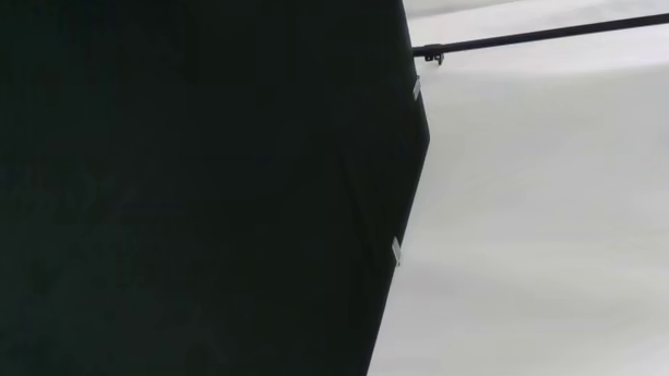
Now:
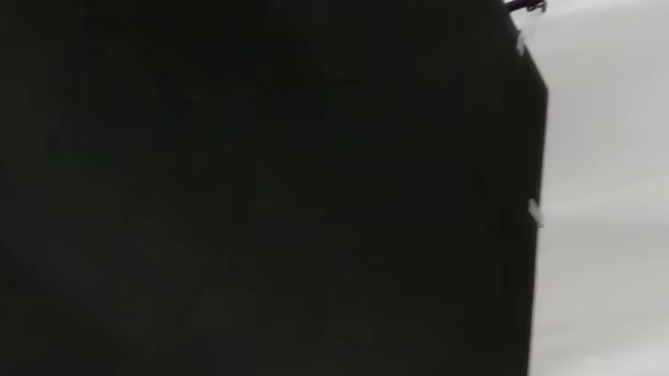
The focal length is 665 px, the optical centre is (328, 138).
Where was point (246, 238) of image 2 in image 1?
[125, 218]
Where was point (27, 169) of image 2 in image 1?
out of view
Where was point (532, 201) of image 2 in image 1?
[395, 238]
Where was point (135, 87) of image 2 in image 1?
[47, 30]
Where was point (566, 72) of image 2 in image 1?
[449, 126]
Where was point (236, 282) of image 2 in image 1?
[104, 263]
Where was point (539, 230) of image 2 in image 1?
[396, 268]
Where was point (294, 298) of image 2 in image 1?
[159, 291]
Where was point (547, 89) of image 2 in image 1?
[428, 138]
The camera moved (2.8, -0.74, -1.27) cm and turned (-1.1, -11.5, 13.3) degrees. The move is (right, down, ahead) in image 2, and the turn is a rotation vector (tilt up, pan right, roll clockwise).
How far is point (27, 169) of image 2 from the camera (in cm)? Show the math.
In image 1: out of view, so can't triangulate
Depth by eye ≈ 33.4 cm
